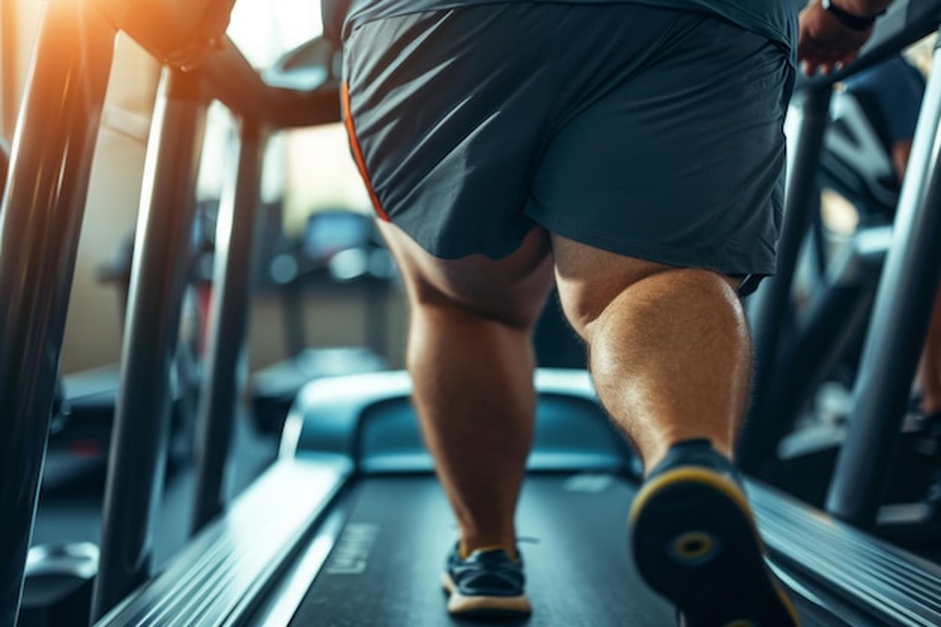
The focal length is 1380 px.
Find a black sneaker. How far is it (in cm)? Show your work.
Location: (486, 585)
Endpoints: (444, 575), (528, 600)
Span in pixels = sqrt((528 - 444)^2 + (600 - 575)^2) = 88 px
Real span: about 10.5 cm
Distance from the camera = focal length * real span / span in pixels = 1380 * 10.5 / 88 = 164.7 cm
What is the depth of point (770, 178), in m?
1.336
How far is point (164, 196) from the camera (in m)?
1.768
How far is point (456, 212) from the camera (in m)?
1.382
